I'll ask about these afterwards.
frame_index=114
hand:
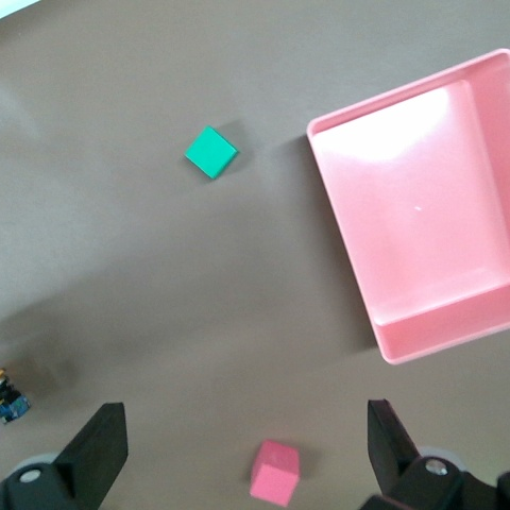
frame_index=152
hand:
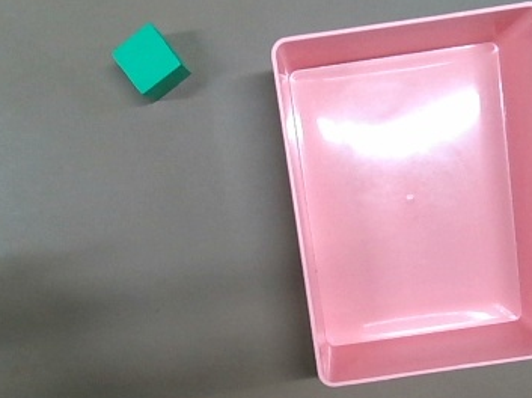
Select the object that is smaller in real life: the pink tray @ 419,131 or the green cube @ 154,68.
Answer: the green cube
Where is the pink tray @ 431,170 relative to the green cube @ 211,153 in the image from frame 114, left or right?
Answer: right
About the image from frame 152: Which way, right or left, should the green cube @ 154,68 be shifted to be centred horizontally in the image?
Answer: right
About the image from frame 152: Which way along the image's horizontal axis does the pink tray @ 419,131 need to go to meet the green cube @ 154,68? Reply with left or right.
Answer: left
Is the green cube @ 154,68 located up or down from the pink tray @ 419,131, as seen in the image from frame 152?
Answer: up
